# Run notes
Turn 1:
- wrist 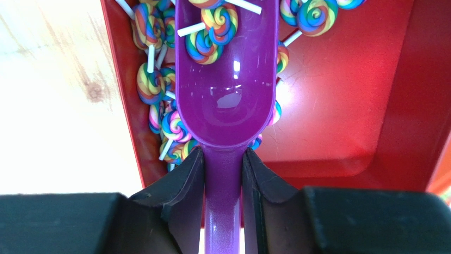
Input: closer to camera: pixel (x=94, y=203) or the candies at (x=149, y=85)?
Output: Pretty sure it's pixel (x=94, y=203).
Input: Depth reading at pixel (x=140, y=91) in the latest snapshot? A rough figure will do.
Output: It's about 15 cm away.
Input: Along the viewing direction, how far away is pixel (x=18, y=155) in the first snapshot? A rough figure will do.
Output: 18 cm, roughly.
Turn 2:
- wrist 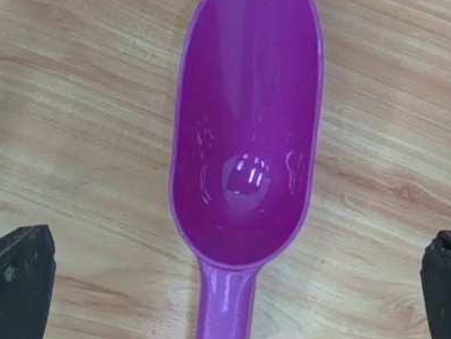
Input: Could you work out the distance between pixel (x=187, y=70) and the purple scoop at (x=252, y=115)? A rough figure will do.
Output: The distance is about 3 cm.
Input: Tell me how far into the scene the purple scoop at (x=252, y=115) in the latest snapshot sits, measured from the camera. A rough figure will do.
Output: Depth: 31 cm.
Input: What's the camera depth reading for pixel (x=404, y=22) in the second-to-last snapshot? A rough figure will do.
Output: Estimated at 16 cm.
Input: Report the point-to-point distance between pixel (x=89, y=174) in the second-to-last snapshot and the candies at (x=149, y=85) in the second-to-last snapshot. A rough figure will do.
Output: Looks like 11 cm.
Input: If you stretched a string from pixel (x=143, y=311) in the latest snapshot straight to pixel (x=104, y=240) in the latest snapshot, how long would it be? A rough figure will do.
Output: Best guess: 4 cm.
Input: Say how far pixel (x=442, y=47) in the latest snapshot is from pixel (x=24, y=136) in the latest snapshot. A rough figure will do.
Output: 20 cm
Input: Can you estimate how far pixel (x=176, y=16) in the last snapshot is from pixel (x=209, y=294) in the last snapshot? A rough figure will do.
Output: Around 12 cm.
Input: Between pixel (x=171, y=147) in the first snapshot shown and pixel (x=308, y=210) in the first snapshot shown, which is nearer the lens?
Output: It looks like pixel (x=308, y=210) in the first snapshot shown is nearer.
